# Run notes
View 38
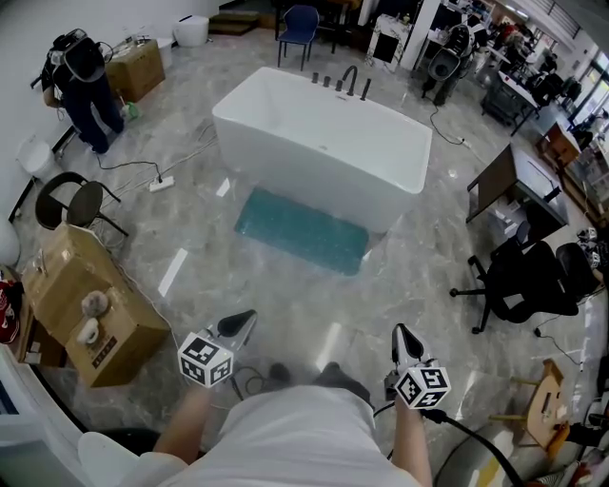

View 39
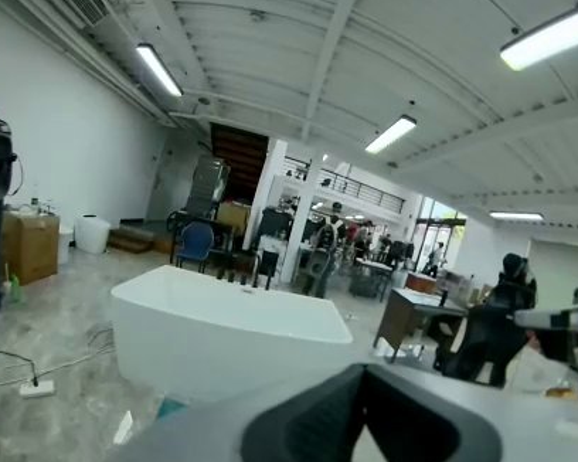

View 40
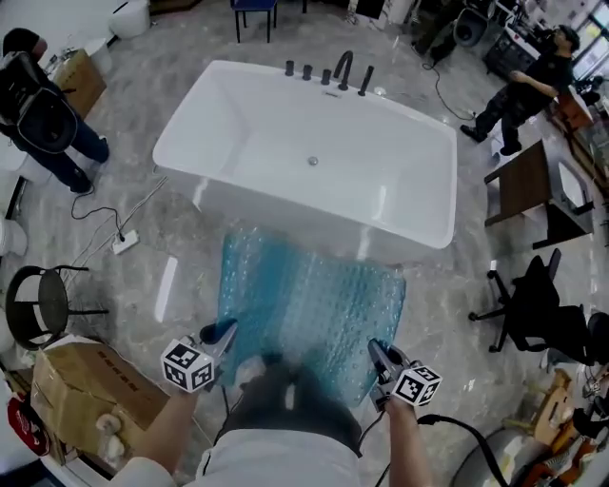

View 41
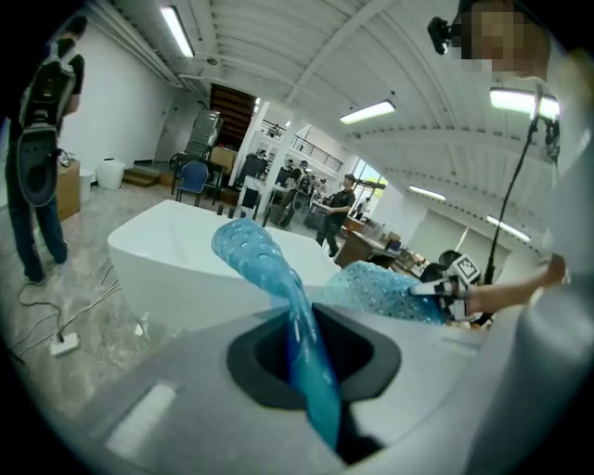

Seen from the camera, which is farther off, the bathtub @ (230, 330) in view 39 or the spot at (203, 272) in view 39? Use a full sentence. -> In terms of distance to the camera, between the bathtub @ (230, 330) in view 39 and the spot at (203, 272) in view 39 the larger belongs to the spot at (203, 272) in view 39.
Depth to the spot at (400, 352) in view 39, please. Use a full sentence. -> The spot at (400, 352) in view 39 is at a depth of 2.12 metres.
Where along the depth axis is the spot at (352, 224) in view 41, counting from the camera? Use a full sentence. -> Along the camera's viewing axis, the spot at (352, 224) in view 41 is 4.59 metres out.
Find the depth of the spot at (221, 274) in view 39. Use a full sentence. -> Relative to the camera, the spot at (221, 274) in view 39 sits at a depth of 1.87 metres.
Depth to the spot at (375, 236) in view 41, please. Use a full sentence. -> The picture puts the spot at (375, 236) in view 41 at a depth of 5.78 metres.
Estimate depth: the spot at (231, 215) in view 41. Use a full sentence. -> The spot at (231, 215) in view 41 appears at a camera distance of 1.16 metres.
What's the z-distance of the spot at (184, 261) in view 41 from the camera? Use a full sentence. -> The estimated depth of the spot at (184, 261) in view 41 from the camera is 0.53 metres.
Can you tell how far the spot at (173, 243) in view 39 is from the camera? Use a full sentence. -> From where the picture was taken, the spot at (173, 243) in view 39 is about 3.72 metres away.
